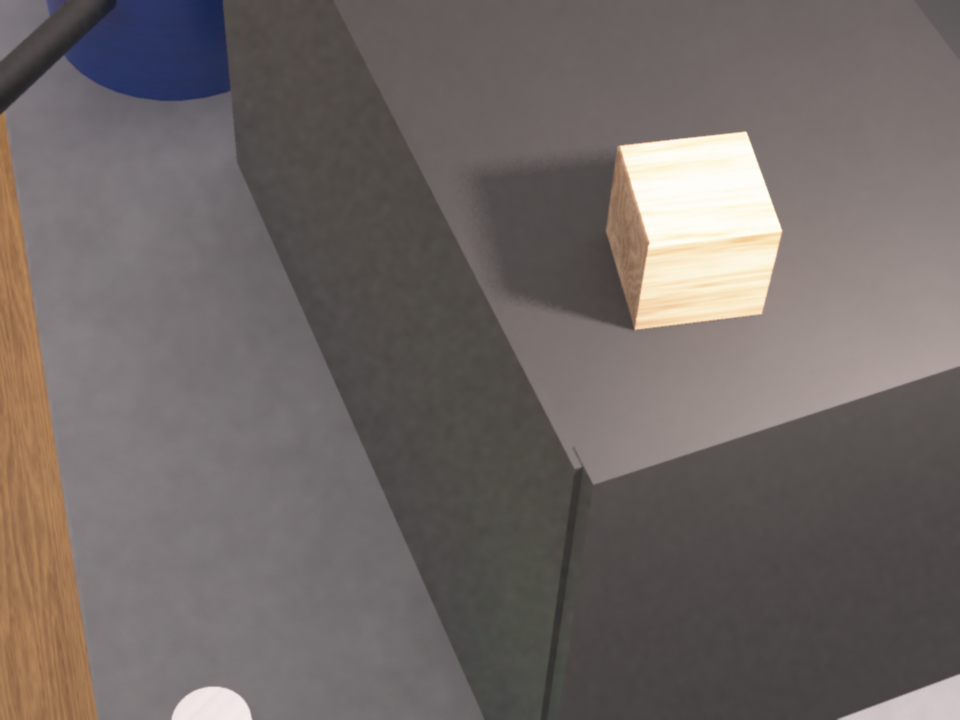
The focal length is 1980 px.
Looking at this photo, what's the depth of the block at (691, 230), in meters? No need to be exact. Approx. 0.74 m.
Along the viewing direction, how far away is the spot at pixel (218, 293), in meters? No need to be exact. Approx. 1.17 m.
The spot at pixel (259, 104): less than 0.5 m from camera? Yes or no? No.
The spot at pixel (146, 13) and the spot at pixel (242, 651): which one is nearer to the camera? The spot at pixel (242, 651).
